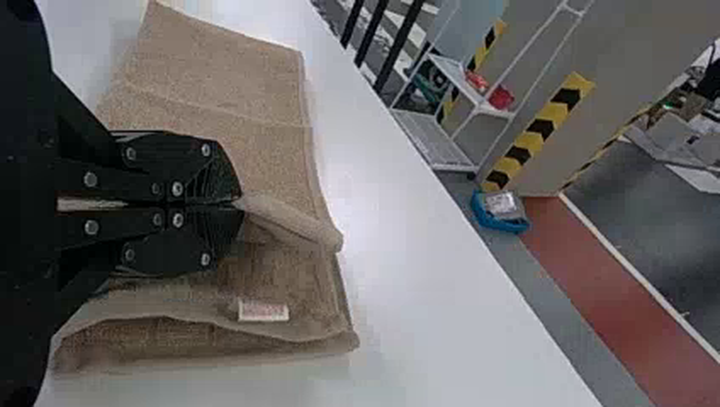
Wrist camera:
Prompt: distance from camera to the spot at pixel (622, 241)? Answer in centimeters.
Response: 269cm.

Prompt: please estimate depth for the spot at pixel (639, 58)
Answer in centimeters.
Response: 182cm.

Prompt: Kindly provide the distance between the spot at pixel (622, 241) and the spot at pixel (639, 58). Answer in centimeters.
Response: 143cm.

Prompt: Check whether the distance from the camera to the spot at pixel (649, 224) is below 700cm. Yes or no?
Response: Yes.

Prompt: Depth of the spot at pixel (534, 150) from the viewer? Answer in centimeters.
Response: 206cm.

Prompt: Could you estimate how far the spot at pixel (651, 34) is from the camera? Answer in centimeters.
Response: 172cm.

Prompt: The spot at pixel (534, 150) is how far from the spot at pixel (651, 34)? Answer in centimeters.
Response: 72cm.

